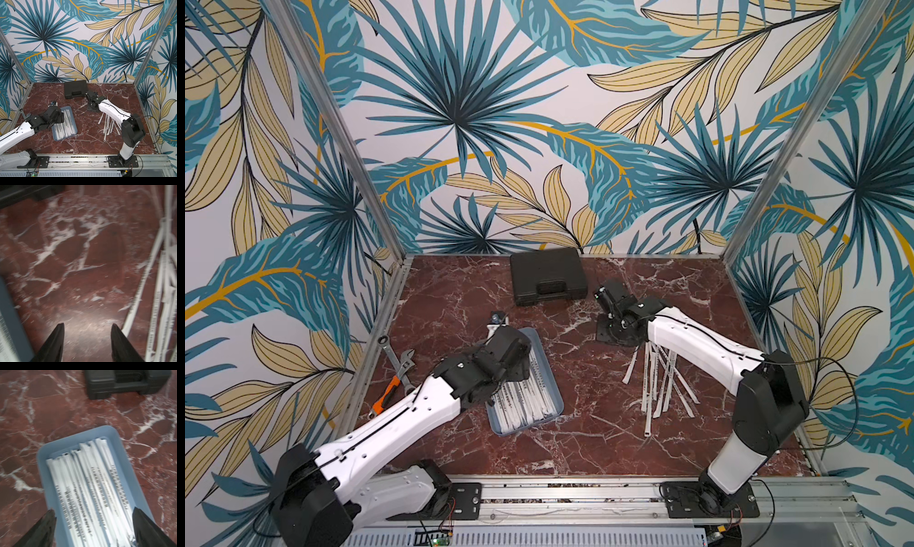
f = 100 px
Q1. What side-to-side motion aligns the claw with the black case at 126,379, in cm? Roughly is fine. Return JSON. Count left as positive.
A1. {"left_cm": -9}

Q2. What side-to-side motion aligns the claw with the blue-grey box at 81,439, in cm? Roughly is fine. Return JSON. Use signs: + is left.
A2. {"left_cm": 3}

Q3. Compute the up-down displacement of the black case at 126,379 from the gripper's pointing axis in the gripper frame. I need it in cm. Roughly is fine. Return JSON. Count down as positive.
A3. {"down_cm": -14}

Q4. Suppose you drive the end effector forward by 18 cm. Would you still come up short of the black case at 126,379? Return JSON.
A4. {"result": true}

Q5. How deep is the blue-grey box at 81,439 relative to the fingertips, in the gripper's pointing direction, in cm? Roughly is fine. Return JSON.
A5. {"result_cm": 18}

